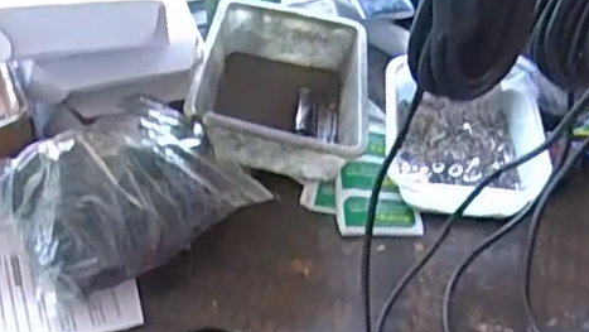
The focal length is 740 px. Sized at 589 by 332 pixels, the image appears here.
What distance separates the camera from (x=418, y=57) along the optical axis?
1.515 ft

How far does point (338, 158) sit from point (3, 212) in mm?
383

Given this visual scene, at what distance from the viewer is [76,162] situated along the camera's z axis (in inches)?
30.50

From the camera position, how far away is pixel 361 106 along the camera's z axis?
911mm

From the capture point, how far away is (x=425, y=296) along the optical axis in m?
0.791

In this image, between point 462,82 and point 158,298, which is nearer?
point 462,82

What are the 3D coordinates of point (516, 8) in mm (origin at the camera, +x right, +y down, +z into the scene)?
(126, -90, 422)

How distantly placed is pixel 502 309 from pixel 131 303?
39.5 centimetres

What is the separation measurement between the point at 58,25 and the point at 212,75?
7.60 inches

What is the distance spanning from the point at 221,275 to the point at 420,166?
0.940 ft

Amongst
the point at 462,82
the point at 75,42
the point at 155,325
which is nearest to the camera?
the point at 462,82

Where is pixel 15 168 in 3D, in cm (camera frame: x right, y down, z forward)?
(-30.1, 0.3, 78.8)

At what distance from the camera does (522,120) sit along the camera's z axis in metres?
0.941

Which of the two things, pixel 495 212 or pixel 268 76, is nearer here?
pixel 495 212

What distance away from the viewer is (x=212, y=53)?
0.940m

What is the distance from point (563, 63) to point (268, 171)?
471mm

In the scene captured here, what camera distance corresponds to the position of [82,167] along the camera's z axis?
771 mm

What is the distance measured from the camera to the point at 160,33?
879mm

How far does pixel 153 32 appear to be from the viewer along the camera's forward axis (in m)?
0.862

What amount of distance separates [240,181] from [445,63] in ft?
1.371

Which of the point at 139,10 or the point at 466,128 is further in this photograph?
the point at 466,128

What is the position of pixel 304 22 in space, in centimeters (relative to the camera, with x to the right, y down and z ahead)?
(1.4, -20.2, 103.8)

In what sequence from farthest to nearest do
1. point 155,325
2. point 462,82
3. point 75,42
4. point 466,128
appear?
point 466,128, point 75,42, point 155,325, point 462,82
